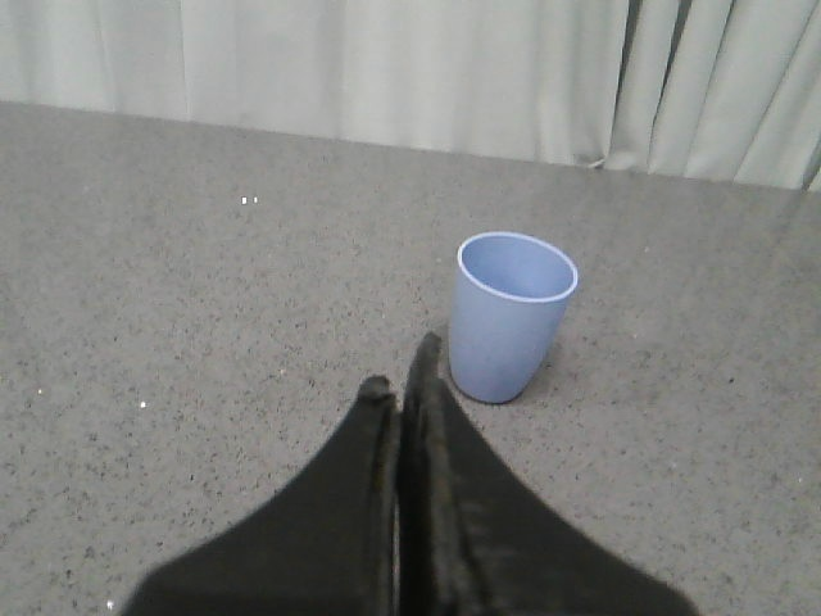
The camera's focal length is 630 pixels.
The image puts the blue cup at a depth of 15.0 inches.
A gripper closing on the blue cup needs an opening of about 2.7 inches.
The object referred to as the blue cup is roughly 4.7 inches long.
